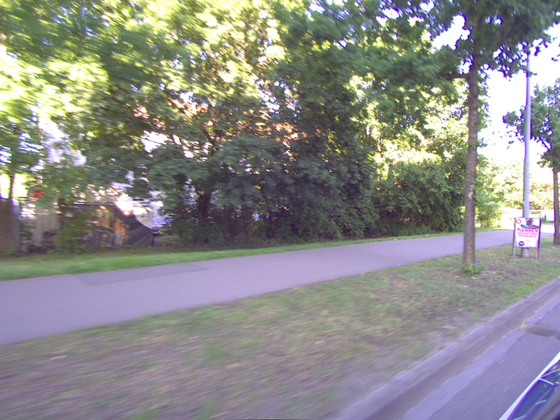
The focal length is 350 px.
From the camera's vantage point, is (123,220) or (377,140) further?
(377,140)

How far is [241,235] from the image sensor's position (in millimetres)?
17147

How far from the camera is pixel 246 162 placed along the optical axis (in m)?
9.93

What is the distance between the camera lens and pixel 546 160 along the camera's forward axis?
16768mm

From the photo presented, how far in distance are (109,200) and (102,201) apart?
1.09 feet

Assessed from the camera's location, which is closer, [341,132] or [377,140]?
[341,132]

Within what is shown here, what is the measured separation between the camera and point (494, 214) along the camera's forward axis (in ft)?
106

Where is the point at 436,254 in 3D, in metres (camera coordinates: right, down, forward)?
(4.56, 1.24, 10.31)

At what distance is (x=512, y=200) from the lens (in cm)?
5559

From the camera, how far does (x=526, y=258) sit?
10.0m

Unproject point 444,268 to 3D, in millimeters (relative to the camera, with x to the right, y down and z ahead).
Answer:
(3793, 1309, 8151)

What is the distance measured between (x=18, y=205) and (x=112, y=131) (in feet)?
14.6

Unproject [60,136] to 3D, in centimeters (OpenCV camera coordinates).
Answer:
(-858, -276, 1327)

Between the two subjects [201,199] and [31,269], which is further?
[201,199]

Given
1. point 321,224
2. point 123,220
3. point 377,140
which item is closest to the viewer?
point 123,220

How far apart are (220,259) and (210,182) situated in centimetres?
328

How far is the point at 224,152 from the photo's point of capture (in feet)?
30.5

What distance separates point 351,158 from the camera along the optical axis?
1388 centimetres

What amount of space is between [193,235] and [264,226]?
16.6ft

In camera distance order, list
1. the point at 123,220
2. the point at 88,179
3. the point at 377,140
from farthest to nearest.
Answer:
the point at 377,140, the point at 123,220, the point at 88,179

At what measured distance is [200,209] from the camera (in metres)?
15.7

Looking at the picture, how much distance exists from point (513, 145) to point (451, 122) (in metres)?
4.05

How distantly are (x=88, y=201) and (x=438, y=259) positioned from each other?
12602 mm
